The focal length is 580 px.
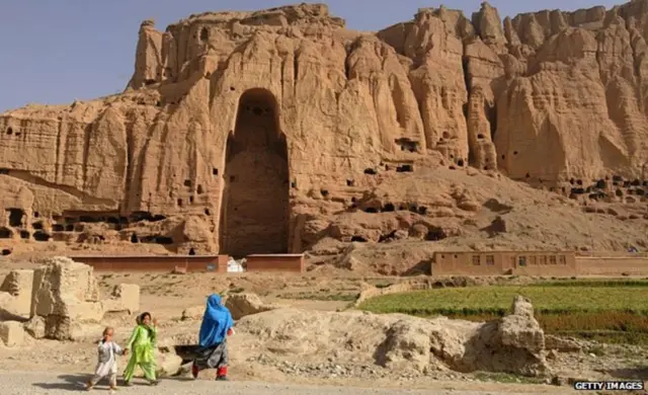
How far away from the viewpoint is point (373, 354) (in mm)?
11852

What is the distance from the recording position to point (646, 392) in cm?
922

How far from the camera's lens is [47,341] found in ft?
45.4

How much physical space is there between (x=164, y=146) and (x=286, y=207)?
12.3 m

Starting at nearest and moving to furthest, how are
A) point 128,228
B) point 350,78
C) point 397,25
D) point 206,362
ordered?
1. point 206,362
2. point 128,228
3. point 350,78
4. point 397,25

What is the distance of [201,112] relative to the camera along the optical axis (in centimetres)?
5331

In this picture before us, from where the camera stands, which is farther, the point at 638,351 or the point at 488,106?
the point at 488,106

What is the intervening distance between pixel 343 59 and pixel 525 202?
2441 cm

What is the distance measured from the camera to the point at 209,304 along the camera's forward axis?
10.4 metres

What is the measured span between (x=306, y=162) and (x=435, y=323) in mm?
41066

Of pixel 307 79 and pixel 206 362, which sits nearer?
pixel 206 362

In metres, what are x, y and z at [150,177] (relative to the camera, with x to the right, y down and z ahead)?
(-15.30, -1.74, 51.06)

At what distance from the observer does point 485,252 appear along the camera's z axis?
3794cm

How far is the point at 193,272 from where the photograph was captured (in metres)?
37.8

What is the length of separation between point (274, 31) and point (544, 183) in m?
32.4

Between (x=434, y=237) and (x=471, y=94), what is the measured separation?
86.8ft

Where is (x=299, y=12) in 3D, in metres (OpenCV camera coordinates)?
(-2.99, -22.28, 69.88)

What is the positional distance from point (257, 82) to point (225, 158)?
7.82m

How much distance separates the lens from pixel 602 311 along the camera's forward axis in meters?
19.4

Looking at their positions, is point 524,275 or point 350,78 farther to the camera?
point 350,78

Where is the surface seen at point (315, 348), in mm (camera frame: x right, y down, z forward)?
(-186, 3267, 12508)

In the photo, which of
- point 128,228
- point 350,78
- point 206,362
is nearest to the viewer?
point 206,362

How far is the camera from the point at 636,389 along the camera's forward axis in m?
9.22
